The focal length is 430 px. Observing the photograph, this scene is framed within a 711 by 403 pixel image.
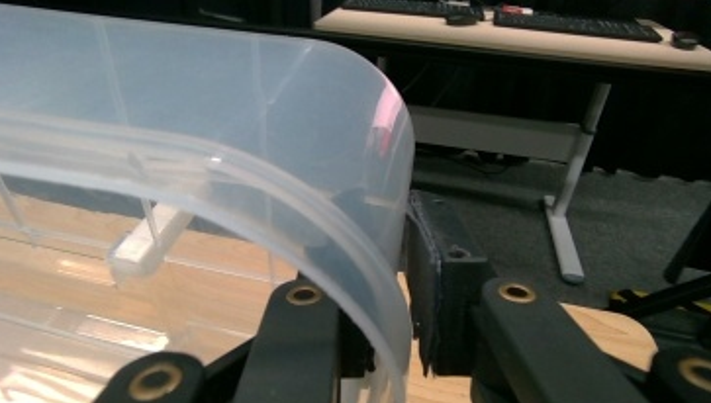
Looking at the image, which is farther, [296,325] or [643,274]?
[643,274]

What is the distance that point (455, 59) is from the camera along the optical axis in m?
1.004

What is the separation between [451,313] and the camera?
0.076 meters

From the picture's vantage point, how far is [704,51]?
1064 mm

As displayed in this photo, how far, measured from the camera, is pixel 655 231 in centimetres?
169.1

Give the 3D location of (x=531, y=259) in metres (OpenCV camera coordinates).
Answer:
(0.627, 0.205, 1.520)

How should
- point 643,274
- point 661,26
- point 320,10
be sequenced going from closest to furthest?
point 661,26
point 643,274
point 320,10

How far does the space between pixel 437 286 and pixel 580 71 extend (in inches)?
42.28

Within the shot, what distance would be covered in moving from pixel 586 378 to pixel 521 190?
77.71 inches

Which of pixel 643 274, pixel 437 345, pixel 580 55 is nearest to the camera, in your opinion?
pixel 437 345

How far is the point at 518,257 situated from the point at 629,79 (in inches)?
29.05

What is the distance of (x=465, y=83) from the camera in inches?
71.76

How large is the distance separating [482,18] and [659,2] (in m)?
0.617

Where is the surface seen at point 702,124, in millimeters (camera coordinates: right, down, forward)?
(1529, -342, 1872)

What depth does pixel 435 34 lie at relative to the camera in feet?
3.536

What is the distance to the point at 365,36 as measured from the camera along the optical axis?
1039 millimetres

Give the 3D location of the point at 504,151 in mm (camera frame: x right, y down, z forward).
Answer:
(576, -194, 1649)

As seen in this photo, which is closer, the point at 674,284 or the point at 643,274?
the point at 674,284

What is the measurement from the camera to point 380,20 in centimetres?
118.3

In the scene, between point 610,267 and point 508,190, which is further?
point 508,190

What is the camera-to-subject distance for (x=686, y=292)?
3.691 ft

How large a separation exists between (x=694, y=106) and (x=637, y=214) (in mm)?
547

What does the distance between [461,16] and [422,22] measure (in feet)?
0.380
